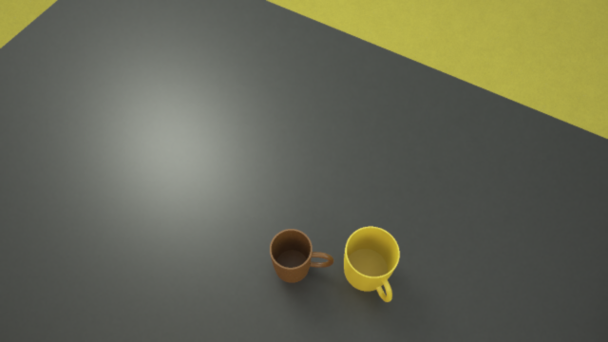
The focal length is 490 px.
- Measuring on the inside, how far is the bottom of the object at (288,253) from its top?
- 9.2 cm.
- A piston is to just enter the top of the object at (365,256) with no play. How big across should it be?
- 9.3 cm.
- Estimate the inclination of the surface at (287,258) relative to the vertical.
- 90 degrees.
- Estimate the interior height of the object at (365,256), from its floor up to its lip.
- 9.7 cm.
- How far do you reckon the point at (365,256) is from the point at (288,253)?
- 15.4 cm.
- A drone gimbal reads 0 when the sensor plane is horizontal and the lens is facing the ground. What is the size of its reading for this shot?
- 30 degrees.
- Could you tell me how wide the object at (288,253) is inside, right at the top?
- 7.2 cm.
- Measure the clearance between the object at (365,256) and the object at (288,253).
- 1.9 cm.
